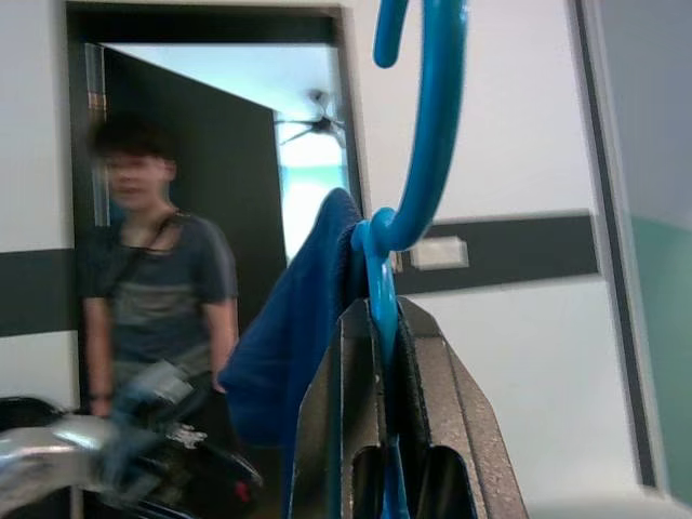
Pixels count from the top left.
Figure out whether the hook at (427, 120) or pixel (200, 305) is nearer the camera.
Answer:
hook at (427, 120)
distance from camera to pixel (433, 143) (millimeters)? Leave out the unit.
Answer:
67
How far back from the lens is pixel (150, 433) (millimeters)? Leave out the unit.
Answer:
401
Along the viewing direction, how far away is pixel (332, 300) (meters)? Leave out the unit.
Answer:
0.124
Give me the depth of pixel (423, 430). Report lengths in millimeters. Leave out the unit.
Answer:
67
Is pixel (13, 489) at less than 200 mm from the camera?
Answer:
No
